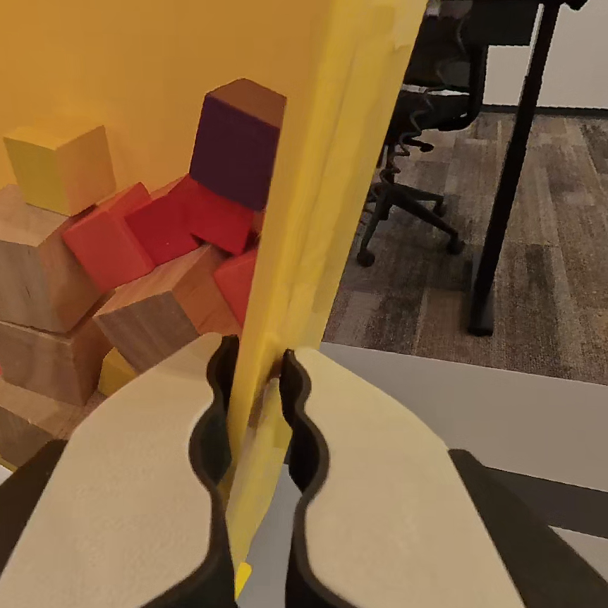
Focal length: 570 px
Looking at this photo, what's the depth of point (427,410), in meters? around 0.527 m
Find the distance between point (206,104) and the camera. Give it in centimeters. around 16.0 cm
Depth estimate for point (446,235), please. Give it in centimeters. around 257.2 cm
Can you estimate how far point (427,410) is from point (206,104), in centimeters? around 42.2 cm
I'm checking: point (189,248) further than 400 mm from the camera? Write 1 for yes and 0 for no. 0
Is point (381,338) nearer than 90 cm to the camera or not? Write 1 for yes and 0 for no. 0
